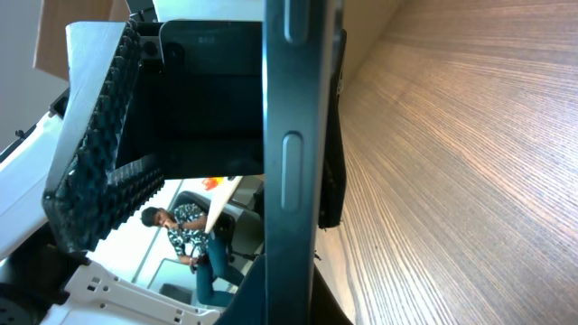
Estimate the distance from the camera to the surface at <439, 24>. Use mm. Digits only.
516
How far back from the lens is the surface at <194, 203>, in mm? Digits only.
2300
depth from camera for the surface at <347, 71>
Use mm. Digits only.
765
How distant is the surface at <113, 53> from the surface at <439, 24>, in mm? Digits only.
575
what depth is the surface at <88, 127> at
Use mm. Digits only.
74
